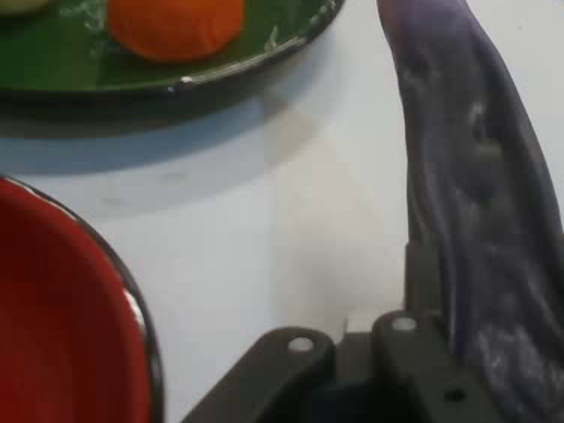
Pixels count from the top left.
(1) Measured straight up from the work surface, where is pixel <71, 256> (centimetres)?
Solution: 3.3 cm.
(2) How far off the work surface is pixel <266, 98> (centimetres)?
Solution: 0.0 cm.
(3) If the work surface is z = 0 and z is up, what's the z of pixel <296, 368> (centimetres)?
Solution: 11.8 cm.
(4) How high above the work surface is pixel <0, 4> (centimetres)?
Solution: 1.6 cm.
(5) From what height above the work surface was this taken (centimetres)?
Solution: 22.1 cm.
